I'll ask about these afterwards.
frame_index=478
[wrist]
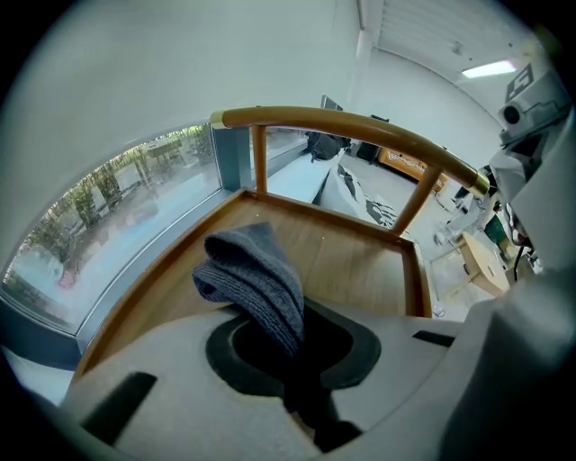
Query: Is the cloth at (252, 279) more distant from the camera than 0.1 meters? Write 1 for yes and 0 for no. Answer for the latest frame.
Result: 0
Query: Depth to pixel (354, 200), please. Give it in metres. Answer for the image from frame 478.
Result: 0.736 meters
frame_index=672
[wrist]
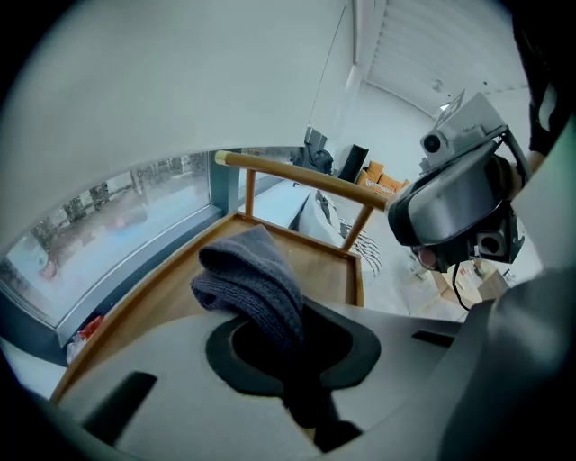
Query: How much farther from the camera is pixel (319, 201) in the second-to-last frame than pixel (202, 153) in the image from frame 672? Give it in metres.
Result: 0.441 meters
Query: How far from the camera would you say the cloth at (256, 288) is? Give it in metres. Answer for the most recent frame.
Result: 0.076 meters
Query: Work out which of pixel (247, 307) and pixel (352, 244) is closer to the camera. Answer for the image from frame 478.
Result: pixel (247, 307)
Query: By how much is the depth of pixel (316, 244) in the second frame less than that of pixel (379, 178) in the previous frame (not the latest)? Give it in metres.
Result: 1.769 meters
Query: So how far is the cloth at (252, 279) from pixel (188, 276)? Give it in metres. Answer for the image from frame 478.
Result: 0.101 meters
